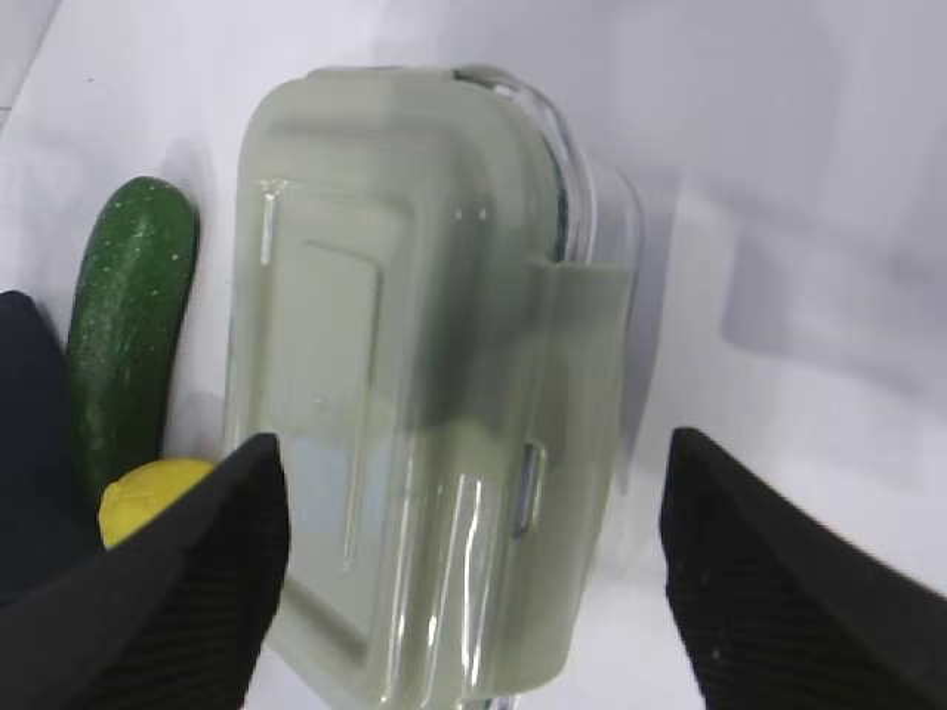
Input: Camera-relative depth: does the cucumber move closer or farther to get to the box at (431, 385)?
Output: closer
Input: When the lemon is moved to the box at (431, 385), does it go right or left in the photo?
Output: right
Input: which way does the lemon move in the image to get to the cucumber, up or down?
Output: up
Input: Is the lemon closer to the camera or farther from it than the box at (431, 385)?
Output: farther
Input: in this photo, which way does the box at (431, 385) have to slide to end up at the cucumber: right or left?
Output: left
